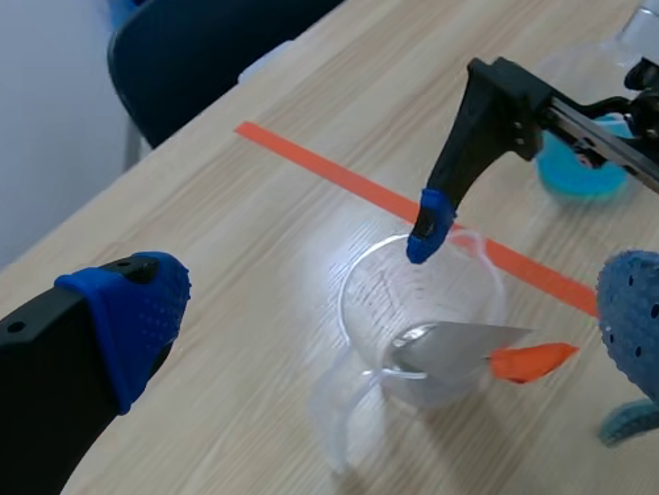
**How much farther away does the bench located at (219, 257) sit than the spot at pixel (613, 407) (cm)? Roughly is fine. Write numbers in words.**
fifteen centimetres

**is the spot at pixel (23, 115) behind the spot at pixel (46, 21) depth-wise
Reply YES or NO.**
NO

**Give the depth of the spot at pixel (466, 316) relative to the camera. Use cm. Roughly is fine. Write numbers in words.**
thirty-five centimetres

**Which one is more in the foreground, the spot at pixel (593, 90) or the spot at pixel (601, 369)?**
the spot at pixel (601, 369)

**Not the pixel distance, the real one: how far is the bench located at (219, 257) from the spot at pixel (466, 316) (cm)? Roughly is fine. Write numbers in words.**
twenty-two centimetres

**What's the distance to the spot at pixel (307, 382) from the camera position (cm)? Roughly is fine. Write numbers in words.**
thirty-seven centimetres

